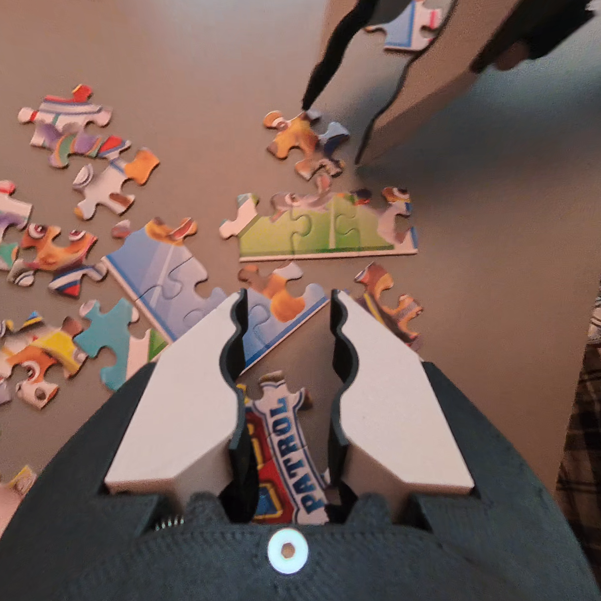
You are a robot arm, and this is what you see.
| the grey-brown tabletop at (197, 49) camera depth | 212 millimetres |
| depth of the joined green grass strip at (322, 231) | 186 millimetres |
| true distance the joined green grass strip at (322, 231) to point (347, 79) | 102 millimetres |
